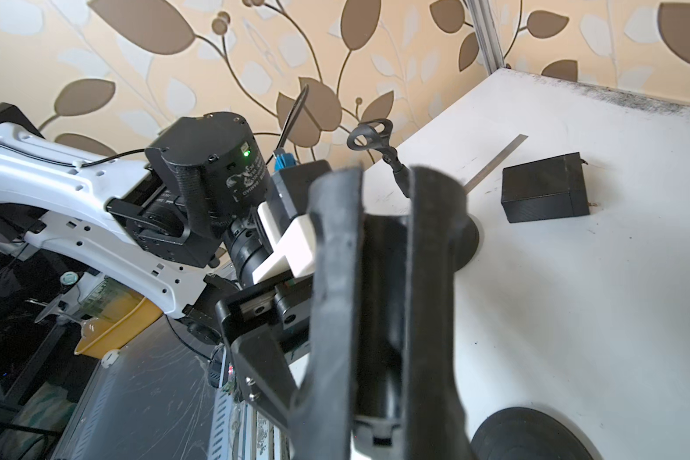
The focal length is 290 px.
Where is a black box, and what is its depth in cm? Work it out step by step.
Position in the image: (542, 187)
Endpoints: (541, 160), (547, 219)
Size in the image = √((547 − 541)² + (219 − 160)²) = 59 px
Actual size ≈ 7.8 cm
Distance from the camera = focal length × actual size ÷ size in the image = 290 × 7.8 ÷ 59 = 38.3 cm
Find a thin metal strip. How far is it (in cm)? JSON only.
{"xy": [494, 162], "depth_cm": 53.3}
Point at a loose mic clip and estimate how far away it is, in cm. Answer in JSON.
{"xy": [369, 134], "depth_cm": 35.1}
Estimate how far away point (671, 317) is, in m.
0.28
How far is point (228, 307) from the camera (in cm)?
17.6
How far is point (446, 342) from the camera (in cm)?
6.5
